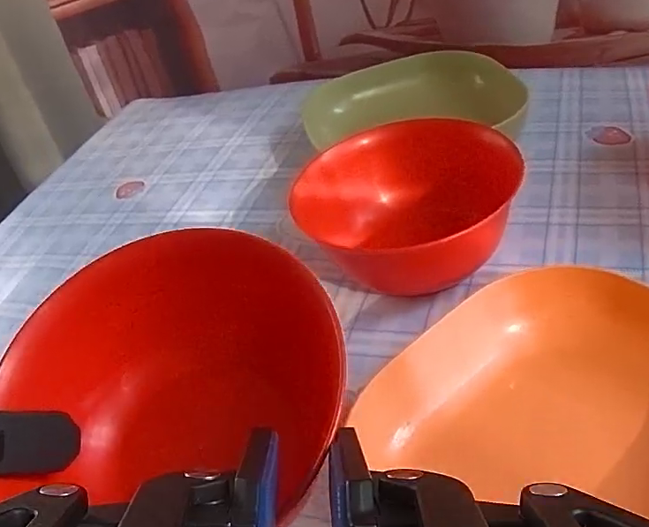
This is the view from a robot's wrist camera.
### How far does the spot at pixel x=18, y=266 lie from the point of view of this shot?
46.6 cm.

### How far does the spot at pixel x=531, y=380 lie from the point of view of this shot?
26.4 cm.

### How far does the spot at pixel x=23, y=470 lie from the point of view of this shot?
17.3 cm.

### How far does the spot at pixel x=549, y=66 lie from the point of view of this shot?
60.5 cm.

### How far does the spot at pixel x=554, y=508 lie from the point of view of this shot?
8.1 cm.

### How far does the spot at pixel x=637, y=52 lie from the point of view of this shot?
57.4 cm.

